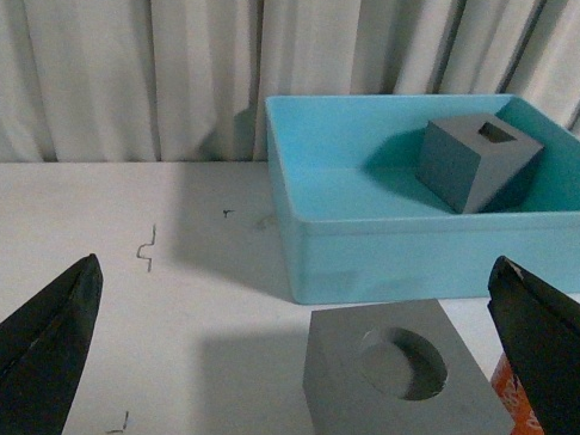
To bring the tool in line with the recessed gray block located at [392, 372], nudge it right.
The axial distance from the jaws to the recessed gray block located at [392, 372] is 111 mm.
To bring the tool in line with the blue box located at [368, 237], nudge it right.
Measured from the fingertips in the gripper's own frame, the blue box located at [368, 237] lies 91 mm right, 170 mm down and 217 mm forward.
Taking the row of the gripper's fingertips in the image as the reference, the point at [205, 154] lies above it.
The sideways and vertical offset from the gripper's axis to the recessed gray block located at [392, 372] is 84 mm right and 190 mm down.
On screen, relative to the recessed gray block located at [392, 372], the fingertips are higher.
